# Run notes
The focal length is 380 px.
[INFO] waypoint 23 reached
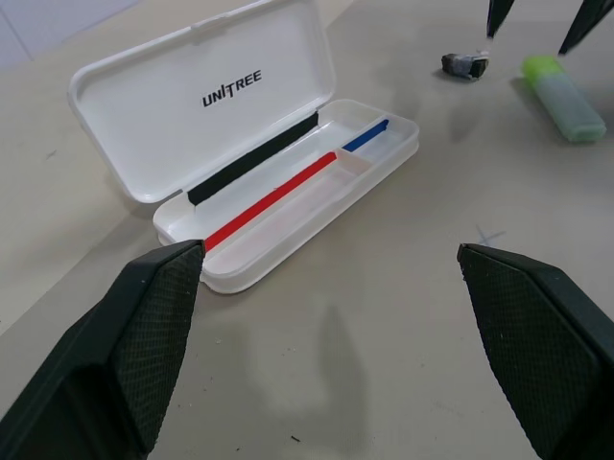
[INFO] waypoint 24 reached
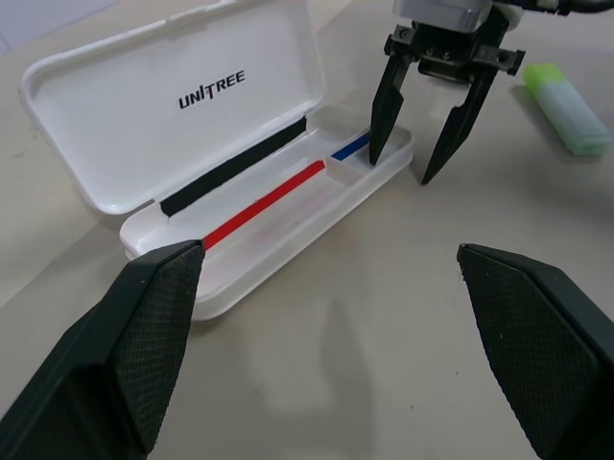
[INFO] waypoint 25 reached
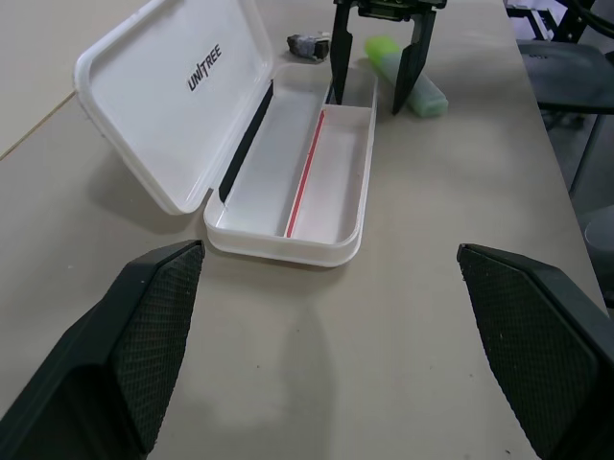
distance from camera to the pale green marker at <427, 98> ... 30.0 cm.
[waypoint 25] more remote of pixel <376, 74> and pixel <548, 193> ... Pixel <376, 74>.
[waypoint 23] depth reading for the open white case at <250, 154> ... 28.0 cm.
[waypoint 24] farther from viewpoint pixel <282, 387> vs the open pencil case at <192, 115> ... The open pencil case at <192, 115>.
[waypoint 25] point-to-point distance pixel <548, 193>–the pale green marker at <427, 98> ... 11.6 cm.
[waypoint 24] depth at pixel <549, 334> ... 6.7 cm.
